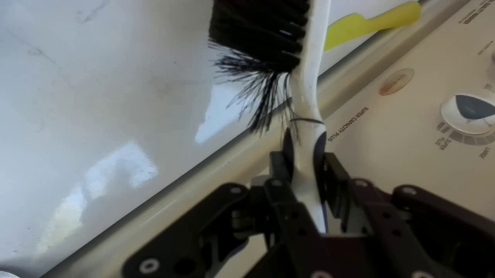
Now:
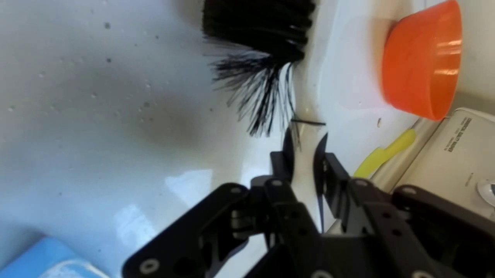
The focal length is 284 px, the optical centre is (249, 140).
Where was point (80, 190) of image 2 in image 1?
out of view
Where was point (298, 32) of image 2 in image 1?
moved
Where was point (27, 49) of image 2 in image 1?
out of view
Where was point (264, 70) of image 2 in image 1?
moved
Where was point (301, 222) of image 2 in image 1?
on the gripper
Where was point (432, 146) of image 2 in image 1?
[447, 20]
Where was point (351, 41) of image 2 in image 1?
out of view
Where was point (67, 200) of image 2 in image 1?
out of view
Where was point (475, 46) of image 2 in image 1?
out of view
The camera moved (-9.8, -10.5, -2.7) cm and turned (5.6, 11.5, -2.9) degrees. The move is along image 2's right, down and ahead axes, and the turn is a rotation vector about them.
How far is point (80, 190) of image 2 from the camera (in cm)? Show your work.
In image 1: out of view, so can't triangulate
Depth ≈ 12.7 cm
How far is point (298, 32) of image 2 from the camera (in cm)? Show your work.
In image 1: it moved, so can't triangulate
Depth ≈ 14.8 cm
